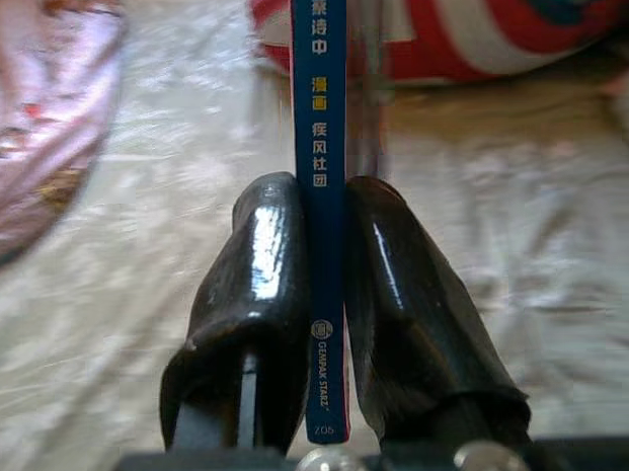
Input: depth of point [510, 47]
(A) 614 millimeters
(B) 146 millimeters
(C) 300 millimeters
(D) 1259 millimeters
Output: A
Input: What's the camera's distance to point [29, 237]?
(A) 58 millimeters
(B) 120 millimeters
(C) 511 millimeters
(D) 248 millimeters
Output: C
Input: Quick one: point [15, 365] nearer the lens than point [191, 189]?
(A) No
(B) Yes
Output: B
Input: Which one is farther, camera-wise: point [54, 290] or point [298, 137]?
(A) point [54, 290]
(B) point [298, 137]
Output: A
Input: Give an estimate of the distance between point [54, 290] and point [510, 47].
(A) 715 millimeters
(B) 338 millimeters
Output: A
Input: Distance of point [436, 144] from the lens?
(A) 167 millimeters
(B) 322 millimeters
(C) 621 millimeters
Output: C
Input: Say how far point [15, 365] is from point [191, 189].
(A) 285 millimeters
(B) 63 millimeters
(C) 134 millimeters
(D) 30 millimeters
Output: A
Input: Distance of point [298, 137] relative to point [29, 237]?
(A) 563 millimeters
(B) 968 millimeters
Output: A
